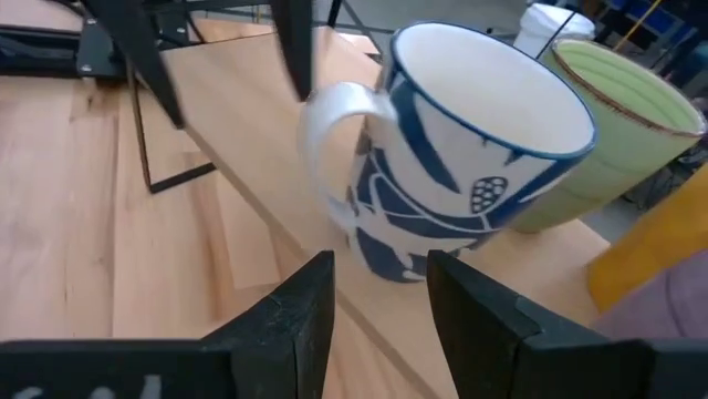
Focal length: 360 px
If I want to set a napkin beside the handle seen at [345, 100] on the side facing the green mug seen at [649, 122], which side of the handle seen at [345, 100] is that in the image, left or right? Right
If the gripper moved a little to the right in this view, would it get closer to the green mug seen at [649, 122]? Yes
